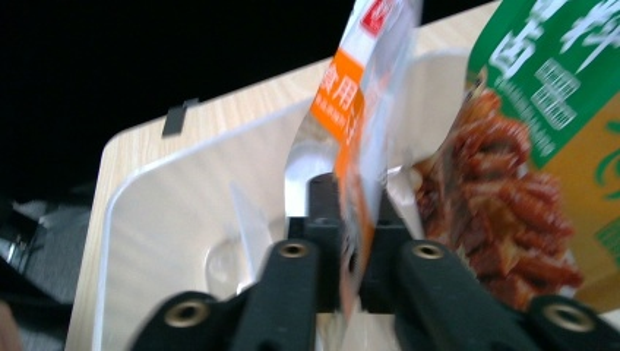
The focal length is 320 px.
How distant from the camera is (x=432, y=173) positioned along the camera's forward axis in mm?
235

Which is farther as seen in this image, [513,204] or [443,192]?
[443,192]

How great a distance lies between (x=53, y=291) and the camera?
102.2cm

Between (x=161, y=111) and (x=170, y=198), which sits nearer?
(x=170, y=198)

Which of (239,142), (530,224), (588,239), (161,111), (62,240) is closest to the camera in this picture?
(588,239)

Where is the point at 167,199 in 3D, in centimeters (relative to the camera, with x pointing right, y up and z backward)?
(-9.2, -1.6, -20.6)

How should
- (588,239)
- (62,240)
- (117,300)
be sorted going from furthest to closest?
(62,240) > (117,300) > (588,239)

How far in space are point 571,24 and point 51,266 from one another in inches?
56.14

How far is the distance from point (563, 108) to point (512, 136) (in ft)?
0.085

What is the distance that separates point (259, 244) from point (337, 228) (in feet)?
0.594

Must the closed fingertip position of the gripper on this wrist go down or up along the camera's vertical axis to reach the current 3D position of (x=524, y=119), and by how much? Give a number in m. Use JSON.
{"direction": "up", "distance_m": 0.032}

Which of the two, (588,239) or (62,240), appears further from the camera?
(62,240)

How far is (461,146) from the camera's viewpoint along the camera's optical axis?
18.5cm

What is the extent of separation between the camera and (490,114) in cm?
16.7

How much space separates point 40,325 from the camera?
0.400 meters

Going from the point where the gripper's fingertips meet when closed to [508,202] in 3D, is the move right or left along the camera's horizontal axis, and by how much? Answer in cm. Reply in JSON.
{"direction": "right", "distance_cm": 7.9}

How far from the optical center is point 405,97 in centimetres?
22.0

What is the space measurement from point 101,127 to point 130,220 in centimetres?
90.5

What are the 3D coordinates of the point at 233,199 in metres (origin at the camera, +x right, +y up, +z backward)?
(-0.055, -0.017, -0.229)

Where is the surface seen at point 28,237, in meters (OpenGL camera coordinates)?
(-1.027, -0.228, -1.153)

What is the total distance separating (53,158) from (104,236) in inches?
40.45

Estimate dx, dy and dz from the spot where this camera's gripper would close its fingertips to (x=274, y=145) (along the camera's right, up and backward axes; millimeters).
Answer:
(-33, 27, -101)

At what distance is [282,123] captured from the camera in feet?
0.669

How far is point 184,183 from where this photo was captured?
0.682 ft

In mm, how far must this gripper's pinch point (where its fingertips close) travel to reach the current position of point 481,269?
91

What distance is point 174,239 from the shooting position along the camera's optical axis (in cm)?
22.0

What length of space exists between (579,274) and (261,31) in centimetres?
87.5
